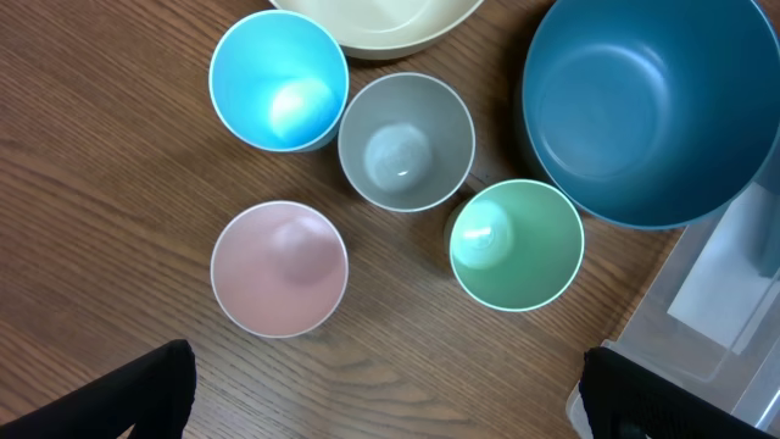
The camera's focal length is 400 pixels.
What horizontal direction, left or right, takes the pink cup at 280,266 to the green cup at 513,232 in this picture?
right
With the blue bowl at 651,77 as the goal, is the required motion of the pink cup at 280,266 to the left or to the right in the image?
right
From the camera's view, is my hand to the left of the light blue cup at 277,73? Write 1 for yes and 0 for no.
0
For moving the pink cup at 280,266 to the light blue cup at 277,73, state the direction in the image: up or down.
up
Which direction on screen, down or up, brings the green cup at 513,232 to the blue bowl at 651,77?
up
